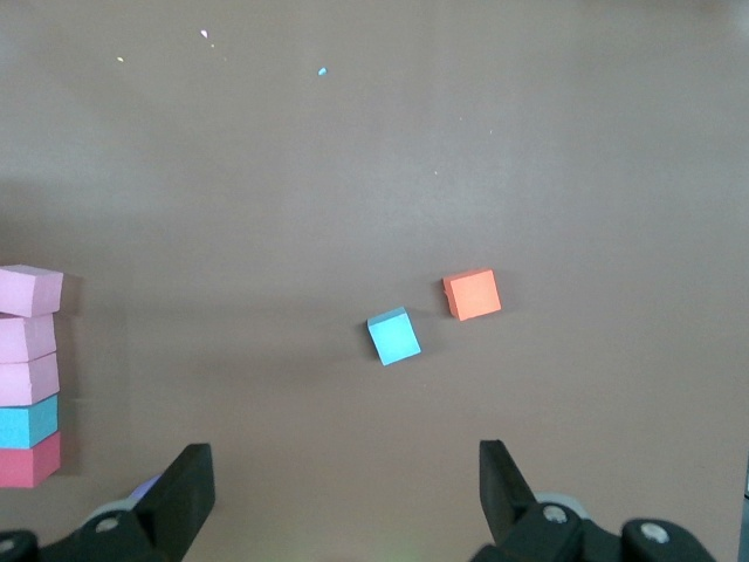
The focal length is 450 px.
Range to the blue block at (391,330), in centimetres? The blue block at (391,330) sits about 64.4cm away.
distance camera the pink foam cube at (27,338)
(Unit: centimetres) About 62.9cm from the camera.
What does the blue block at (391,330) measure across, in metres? I'd say 0.057m.
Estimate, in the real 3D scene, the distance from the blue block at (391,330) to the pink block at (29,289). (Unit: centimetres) It's about 50.0cm.
